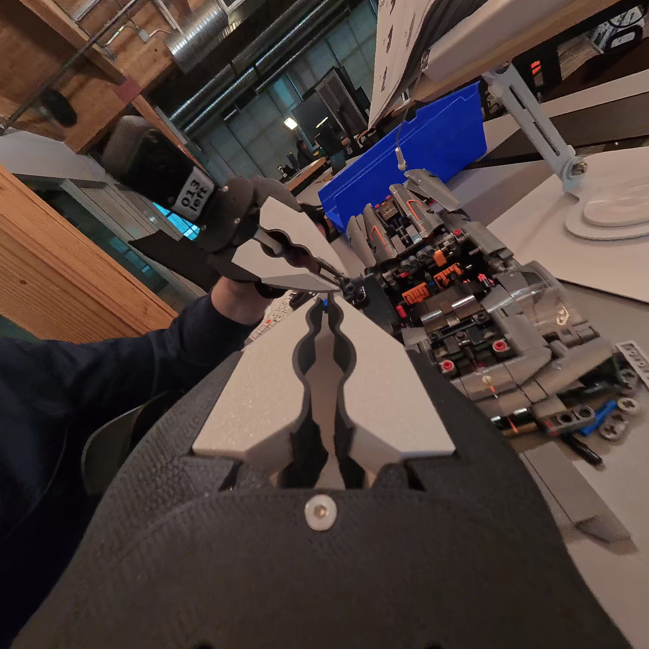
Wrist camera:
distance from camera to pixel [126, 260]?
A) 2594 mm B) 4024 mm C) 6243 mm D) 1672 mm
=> B
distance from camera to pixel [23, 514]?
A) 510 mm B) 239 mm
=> B
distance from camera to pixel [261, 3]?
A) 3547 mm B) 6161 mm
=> A
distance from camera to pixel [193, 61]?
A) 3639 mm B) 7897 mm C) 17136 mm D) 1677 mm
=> A
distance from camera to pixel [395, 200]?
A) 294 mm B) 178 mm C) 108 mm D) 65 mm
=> A
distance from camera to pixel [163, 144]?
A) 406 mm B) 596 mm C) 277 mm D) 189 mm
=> D
